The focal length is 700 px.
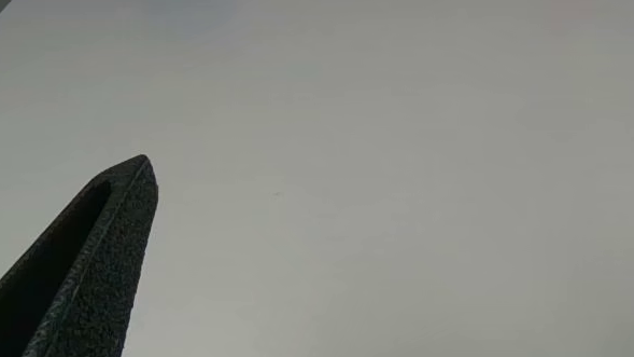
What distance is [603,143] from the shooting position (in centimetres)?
33.4

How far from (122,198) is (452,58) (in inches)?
12.95

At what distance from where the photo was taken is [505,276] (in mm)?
277

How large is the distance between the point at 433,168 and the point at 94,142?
18.1cm

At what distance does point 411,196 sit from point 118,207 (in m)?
0.226

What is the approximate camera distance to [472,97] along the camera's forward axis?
1.232 feet

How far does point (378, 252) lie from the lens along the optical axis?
0.973 ft

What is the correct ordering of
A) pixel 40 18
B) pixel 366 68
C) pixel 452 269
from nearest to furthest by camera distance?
pixel 452 269 < pixel 366 68 < pixel 40 18

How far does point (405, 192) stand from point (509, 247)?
58 mm

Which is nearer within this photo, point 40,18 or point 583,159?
point 583,159

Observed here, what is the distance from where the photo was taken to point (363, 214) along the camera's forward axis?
0.315 metres

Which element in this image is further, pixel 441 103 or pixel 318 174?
pixel 441 103

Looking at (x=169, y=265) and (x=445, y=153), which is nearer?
(x=169, y=265)

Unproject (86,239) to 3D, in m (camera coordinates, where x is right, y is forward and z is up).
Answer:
(-0.032, 0.102, -0.009)

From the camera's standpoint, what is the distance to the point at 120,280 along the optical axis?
0.106m

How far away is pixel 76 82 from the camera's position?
1.422 feet

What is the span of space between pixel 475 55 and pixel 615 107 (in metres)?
0.090

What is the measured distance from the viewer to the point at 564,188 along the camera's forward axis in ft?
1.025

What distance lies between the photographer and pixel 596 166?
32.1cm

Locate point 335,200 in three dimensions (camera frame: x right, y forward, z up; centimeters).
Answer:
(1.0, 32.5, -1.0)

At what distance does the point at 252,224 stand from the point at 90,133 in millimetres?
124

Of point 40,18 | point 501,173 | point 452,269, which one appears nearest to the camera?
point 452,269

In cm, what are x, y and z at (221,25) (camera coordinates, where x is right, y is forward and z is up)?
(-6.2, 47.0, 10.1)
